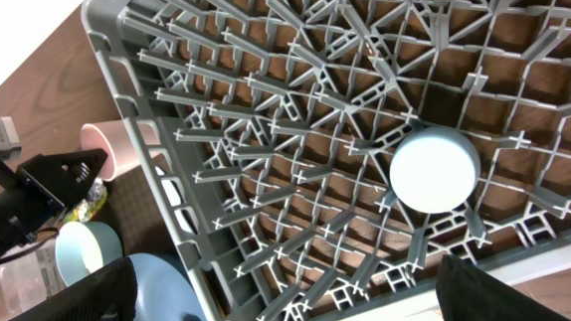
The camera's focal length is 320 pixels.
Prompt: farther from camera: the point at (157, 242) or the point at (27, 45)? Use a full sentence.
Response: Measured from the camera, the farther of the point at (157, 242) and the point at (27, 45) is the point at (27, 45).

Prompt: Kindly provide the distance between the point at (194, 118) and the point at (157, 242). A rough figure will do. Use a full sentence.
Response: The point at (194, 118) and the point at (157, 242) are 203 mm apart.

Prompt: Give me the direct distance from the point at (91, 221) to the point at (80, 225). A rough figure will do. Use a full sentence.
Response: The 3D distance between the point at (91, 221) and the point at (80, 225) comes to 52 mm.

Prompt: What distance is the point at (127, 163) from the camera at? A rough figure will do. Use a full sentence.
Response: The depth of the point at (127, 163) is 439 mm.

Prompt: Distance of the point at (194, 118) from the lens? A rough figure will do. Use a full sentence.
Response: The depth of the point at (194, 118) is 437 mm.

Prompt: So how far is the point at (27, 45) from the point at (127, 163)? A rough figure will do. Use a full sentence.
Response: The point at (27, 45) and the point at (127, 163) sit about 376 mm from each other.

Prompt: Which is closer to the camera if you compare the point at (303, 132) and the point at (91, 221)? Use a full sentence.
Response: Looking at the point at (303, 132) and the point at (91, 221), the camera sits closer to the point at (303, 132).

Prompt: Quick one: depth of the point at (80, 225)? A rough figure will do. Use a full sentence.
Response: The point at (80, 225) appears at a camera distance of 505 mm.

